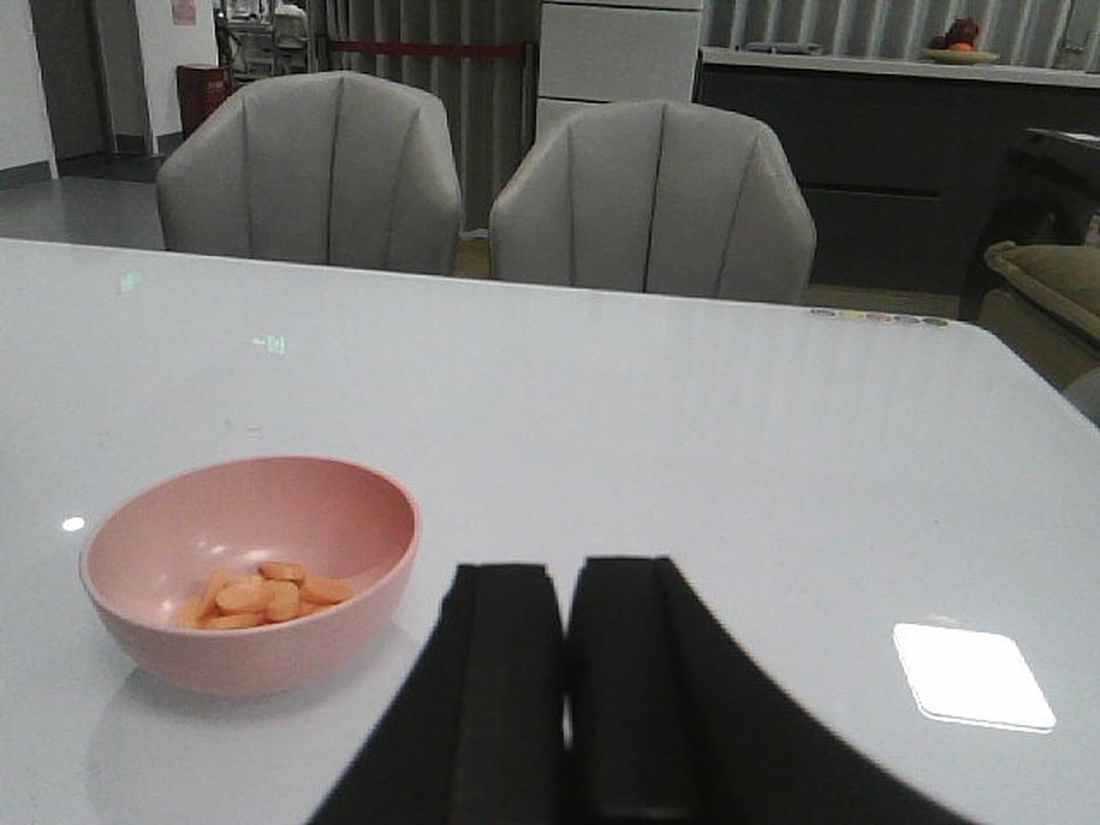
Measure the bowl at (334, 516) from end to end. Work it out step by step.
Physical size ≈ 12.2 cm
Opposite edges: (81, 574), (408, 574)
Apparent size = 408 - 81 = 327 px
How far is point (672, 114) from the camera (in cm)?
131.8
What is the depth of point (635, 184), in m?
1.319
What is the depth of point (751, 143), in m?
1.267
